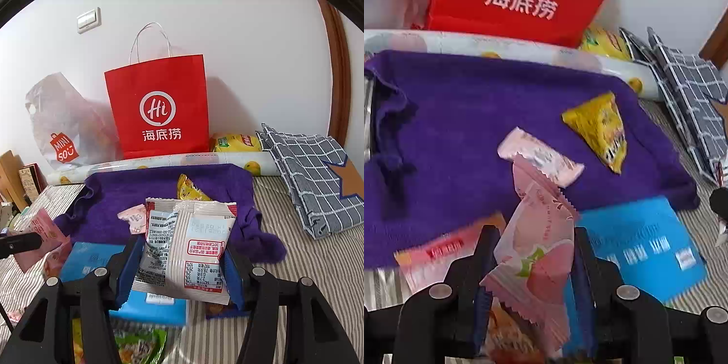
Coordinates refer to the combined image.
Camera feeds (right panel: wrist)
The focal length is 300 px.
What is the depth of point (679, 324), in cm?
6.4
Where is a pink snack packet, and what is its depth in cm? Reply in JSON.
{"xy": [533, 260], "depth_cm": 10.7}
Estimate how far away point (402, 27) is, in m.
0.33
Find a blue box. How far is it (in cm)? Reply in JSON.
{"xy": [645, 246], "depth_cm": 20.0}
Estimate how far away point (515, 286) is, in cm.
10.1
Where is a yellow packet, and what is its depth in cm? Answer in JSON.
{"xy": [601, 129], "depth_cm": 31.8}
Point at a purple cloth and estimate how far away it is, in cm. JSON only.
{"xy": [455, 120], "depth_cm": 29.4}
